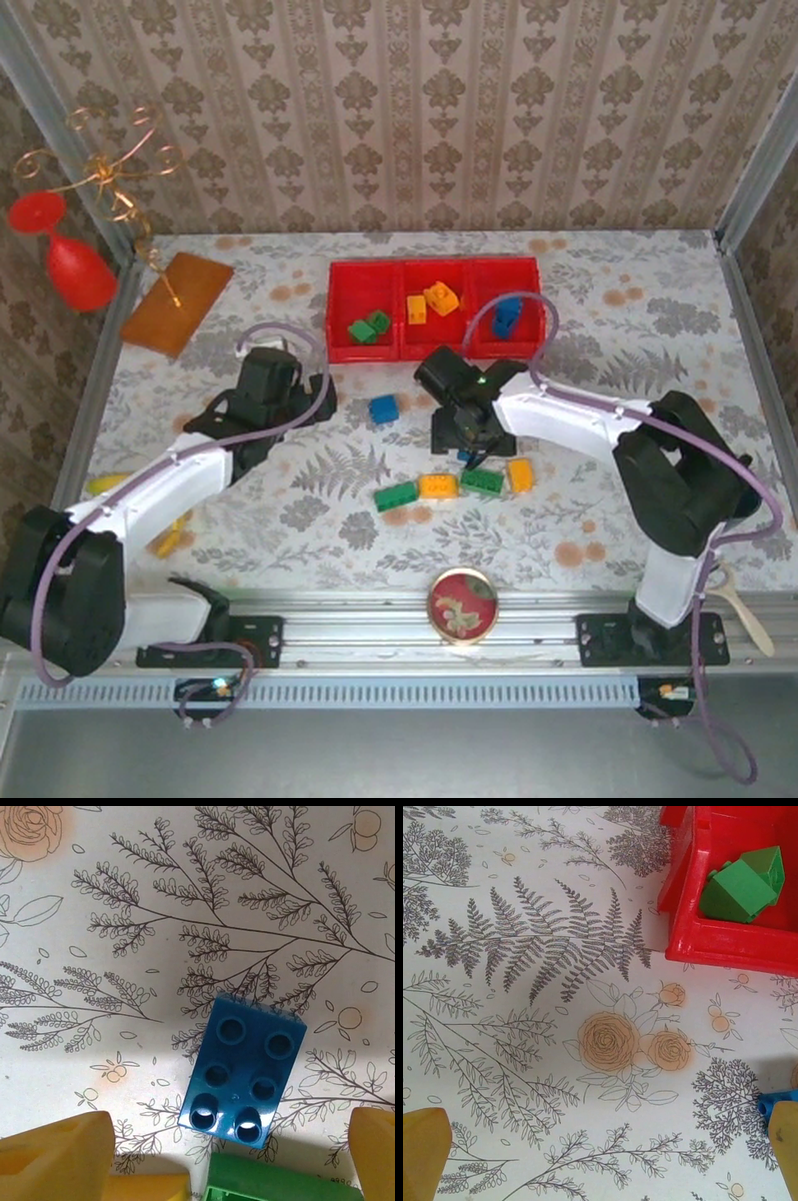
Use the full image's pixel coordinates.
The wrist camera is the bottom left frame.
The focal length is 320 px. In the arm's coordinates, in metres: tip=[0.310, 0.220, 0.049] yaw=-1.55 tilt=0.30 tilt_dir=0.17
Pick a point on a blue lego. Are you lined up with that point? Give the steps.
Blue lego: at (242, 1070)
Spot straight below the gripper: (233, 1095)
Offset right in the picture ≈ 0.003 m
Offset up in the picture ≈ 0.010 m
Picture right, in the arm's axes = (cos(yaw), sin(yaw)) = (cos(-1.55), sin(-1.55)) = (0.021, -1.000)
Picture up, in the arm's axes = (-sin(yaw), cos(yaw)) = (1.000, 0.021)
Move = offset right * picture right + offset up * picture up = 0.003 * (0.021, -1.000) + 0.010 * (1.000, 0.021) = (0.010, -0.003) m
Goal = tip + move = (0.310, 0.220) + (0.010, -0.003) = (0.320, 0.217) m
Length of the move = sqrt(0.010^2 + (-0.003)^2) = 0.010 m
Lined up (within 0.02 m)? 0.010 < 0.02, so yes
